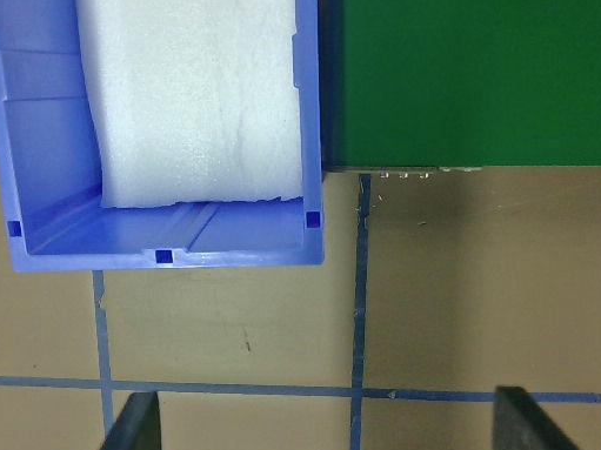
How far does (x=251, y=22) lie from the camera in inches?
15.81

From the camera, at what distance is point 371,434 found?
52.7 centimetres

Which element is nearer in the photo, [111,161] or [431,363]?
[111,161]

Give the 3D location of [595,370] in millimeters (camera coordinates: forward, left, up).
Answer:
(507, -266, -131)

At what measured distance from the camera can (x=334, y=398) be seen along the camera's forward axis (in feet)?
1.700

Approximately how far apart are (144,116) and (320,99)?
14.2 centimetres

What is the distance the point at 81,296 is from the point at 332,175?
0.834ft

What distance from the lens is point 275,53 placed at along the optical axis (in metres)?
0.407

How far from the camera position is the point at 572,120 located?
1.255 ft

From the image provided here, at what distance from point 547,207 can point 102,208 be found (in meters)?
0.370

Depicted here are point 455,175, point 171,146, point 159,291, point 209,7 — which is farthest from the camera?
point 159,291

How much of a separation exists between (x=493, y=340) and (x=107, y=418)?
0.371m

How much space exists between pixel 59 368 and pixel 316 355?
24.5 cm

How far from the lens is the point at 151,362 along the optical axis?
51.2 centimetres

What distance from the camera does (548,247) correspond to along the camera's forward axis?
47.7 centimetres

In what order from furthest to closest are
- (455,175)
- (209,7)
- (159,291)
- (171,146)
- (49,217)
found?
(159,291) → (455,175) → (171,146) → (209,7) → (49,217)

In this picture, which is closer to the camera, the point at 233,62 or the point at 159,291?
the point at 233,62

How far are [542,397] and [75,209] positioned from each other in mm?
441

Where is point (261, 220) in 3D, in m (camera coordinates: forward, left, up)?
(0.400, 0.029, 0.003)

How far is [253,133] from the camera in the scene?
422mm

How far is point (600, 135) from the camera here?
0.384 metres

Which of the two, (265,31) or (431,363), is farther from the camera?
(431,363)

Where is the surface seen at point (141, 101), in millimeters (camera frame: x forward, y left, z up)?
(418, 124, 96)
